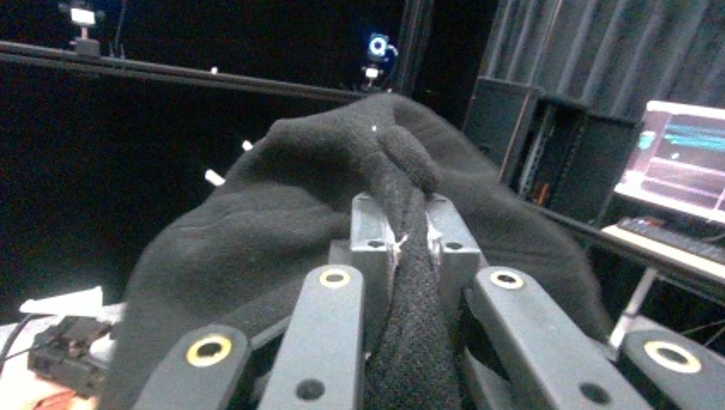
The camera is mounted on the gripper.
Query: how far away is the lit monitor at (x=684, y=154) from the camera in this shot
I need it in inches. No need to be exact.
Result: Looks like 51 in.
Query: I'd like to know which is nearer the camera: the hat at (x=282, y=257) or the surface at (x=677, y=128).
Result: Going with the hat at (x=282, y=257).
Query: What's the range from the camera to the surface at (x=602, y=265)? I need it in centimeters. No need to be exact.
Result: 176 cm, roughly.
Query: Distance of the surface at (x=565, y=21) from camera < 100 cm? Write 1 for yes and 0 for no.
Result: 0
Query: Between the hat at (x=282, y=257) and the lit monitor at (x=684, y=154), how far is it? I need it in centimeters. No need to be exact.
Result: Roughly 166 cm.
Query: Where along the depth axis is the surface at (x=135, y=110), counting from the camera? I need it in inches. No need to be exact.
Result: Around 40 in.
